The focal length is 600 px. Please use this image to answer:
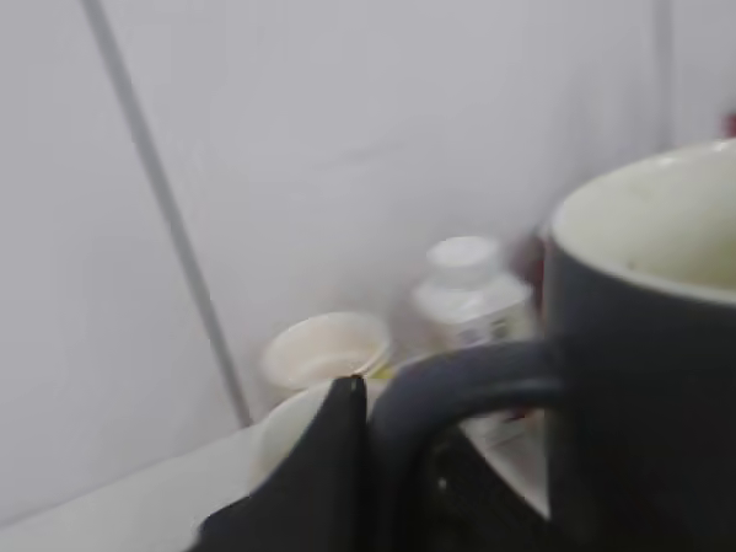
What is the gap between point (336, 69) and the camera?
1.244 ft

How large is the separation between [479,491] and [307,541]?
2.4 cm

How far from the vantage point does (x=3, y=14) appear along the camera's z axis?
0.30 meters

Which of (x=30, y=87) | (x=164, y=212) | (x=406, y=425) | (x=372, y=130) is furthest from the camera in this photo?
(x=372, y=130)

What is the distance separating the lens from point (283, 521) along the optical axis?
72mm

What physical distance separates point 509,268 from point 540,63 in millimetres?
161

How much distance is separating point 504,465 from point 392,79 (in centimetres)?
25.3

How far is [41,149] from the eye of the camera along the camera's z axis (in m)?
0.33

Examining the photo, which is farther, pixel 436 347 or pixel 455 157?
pixel 455 157

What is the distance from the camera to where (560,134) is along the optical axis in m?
0.47

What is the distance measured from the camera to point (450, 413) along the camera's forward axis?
0.305 feet

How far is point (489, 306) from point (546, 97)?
7.85 inches

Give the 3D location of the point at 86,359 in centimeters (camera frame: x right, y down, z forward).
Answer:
(-17.3, 5.1, 37.6)

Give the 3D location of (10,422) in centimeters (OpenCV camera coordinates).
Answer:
(-21.6, 8.8, 37.1)

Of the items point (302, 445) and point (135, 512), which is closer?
point (302, 445)

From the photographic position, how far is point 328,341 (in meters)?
0.38

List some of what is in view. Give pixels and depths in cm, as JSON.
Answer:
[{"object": "paper cup", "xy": [326, 349], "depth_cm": 37.4}]

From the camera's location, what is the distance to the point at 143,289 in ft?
1.23
